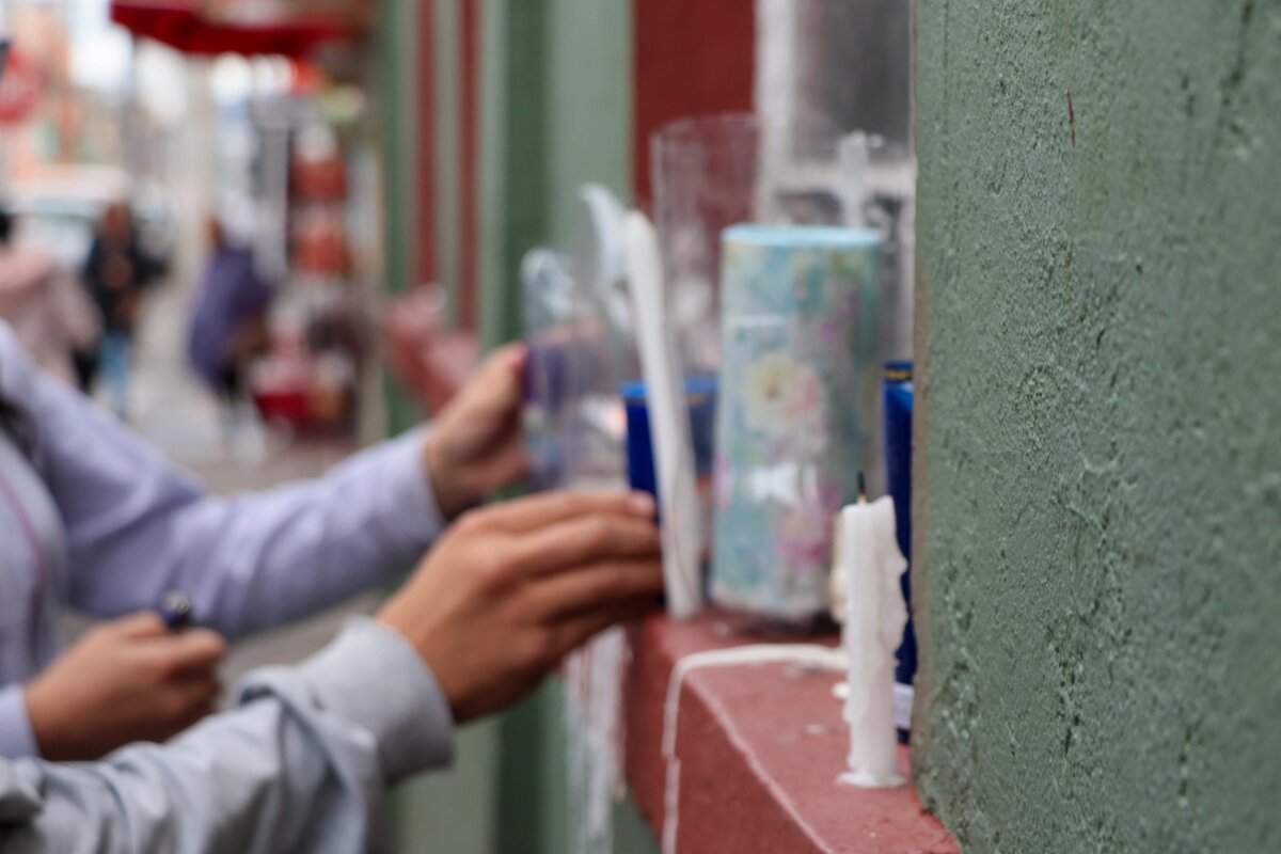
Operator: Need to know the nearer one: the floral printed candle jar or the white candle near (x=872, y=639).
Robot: Between the white candle near (x=872, y=639) and the floral printed candle jar, the nearer to the camera turns out to be the white candle.
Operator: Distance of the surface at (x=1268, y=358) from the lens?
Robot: The distance between the lens and the surface at (x=1268, y=358) is 0.83 metres.
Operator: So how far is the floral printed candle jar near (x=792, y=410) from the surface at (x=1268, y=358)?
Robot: A string stretched from the floral printed candle jar near (x=792, y=410) to the surface at (x=1268, y=358) would measure 0.51 metres.
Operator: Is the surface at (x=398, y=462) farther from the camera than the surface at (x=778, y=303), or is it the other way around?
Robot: Of the surface at (x=398, y=462) and the surface at (x=778, y=303), the one sitting further away is the surface at (x=398, y=462).
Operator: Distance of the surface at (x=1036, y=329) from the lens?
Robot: Judging by eye, the surface at (x=1036, y=329) is 0.97 metres from the camera.
